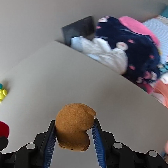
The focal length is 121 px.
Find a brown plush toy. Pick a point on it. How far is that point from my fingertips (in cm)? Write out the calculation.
Where the fingertips would meet: at (75, 126), depth ≈ 12.9 cm
Brown plush toy: at (74, 129), depth ≈ 10.0 cm
Forward = object depth − fingertip depth = 10.0 − 12.9 = -2.9 cm
Right of the fingertips ≈ -0.1 cm
Down from the fingertips ≈ -0.6 cm
Total distance = √(forward² + right² + down²) = √((-2.9)² + (-0.1)² + (-0.6)²) = 3.0 cm
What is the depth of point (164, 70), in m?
0.51
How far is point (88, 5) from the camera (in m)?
0.44
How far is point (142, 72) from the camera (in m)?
0.38
